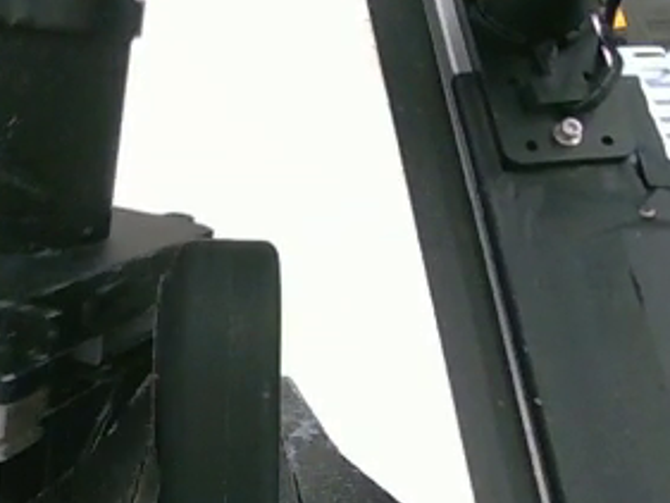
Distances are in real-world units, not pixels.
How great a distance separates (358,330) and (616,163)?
164 millimetres

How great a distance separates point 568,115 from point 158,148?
0.208 meters

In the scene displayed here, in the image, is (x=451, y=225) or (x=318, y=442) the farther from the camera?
(x=451, y=225)

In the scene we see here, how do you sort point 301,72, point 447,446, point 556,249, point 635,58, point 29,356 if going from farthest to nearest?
point 635,58
point 301,72
point 556,249
point 447,446
point 29,356

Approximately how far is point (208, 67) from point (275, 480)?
0.411 m

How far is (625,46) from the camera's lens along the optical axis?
0.532 meters

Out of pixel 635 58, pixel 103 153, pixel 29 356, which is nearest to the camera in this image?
pixel 29 356

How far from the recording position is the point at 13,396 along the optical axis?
0.349 feet

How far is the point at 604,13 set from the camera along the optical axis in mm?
508

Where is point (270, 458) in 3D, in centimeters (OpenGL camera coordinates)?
(-0.7, -2.1, -9.4)

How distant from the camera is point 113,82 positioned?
0.139 meters

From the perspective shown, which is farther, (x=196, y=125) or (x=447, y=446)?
(x=196, y=125)

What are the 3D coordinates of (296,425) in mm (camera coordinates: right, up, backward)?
(-5, -22, -119)

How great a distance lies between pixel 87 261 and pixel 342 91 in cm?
37.4

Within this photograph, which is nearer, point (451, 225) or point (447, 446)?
point (447, 446)

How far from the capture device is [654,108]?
0.512m

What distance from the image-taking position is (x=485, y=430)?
1.390ft

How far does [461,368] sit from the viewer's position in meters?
0.435

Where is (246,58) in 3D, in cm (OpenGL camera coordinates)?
(-4.7, 10.1, -49.4)

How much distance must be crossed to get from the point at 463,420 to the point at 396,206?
4.34 inches

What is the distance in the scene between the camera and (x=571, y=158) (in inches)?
19.02

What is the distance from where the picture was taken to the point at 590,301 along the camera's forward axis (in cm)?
45.4

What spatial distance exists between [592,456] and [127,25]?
339mm
